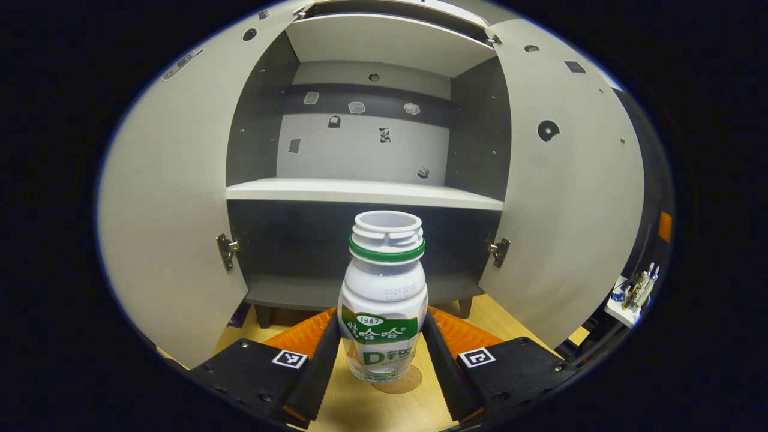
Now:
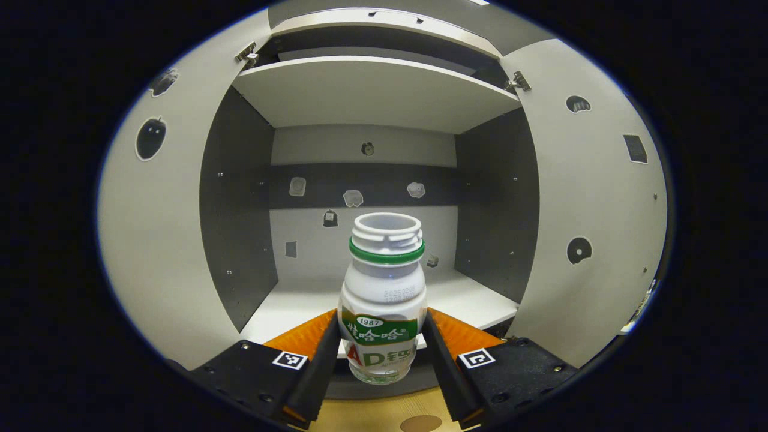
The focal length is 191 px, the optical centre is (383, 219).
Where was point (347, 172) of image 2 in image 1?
[354, 92]
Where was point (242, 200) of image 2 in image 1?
[269, 94]
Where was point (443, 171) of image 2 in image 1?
[437, 100]
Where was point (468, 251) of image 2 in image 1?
[457, 164]
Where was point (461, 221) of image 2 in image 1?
[451, 142]
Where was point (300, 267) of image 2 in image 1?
[300, 161]
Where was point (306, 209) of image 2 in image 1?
[315, 114]
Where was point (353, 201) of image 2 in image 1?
[356, 109]
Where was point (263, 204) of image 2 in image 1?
[279, 110]
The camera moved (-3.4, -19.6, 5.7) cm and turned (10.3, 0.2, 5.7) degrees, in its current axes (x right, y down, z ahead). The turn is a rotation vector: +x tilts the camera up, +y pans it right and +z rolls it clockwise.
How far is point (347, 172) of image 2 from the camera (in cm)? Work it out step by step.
Same point in image 1: (354, 92)
Lens distortion: too large to triangulate
Estimated depth ≈ 43.7 cm
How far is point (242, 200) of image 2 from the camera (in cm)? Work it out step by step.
Same point in image 1: (269, 94)
Lens distortion: too large to triangulate
Estimated depth ≈ 27.3 cm
